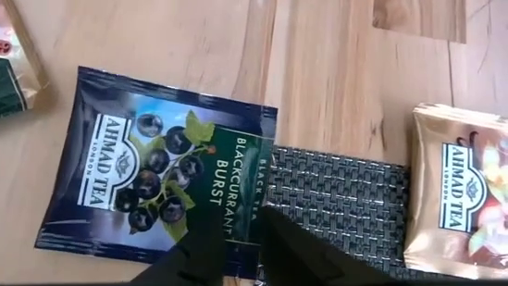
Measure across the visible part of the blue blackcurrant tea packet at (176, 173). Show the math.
Real size ≈ 7.5 cm
Edge pixels: (61, 157), (266, 187)
Size in the image = √((266 − 61)² + (187 − 157)²) = 207 px
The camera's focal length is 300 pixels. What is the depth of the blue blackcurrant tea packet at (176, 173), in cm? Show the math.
Depth = focal length × real size / size in the image = 300 × 7.5 / 207 = 10.9 cm
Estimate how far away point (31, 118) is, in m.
0.12
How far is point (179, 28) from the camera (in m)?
0.13
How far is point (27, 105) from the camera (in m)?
0.11
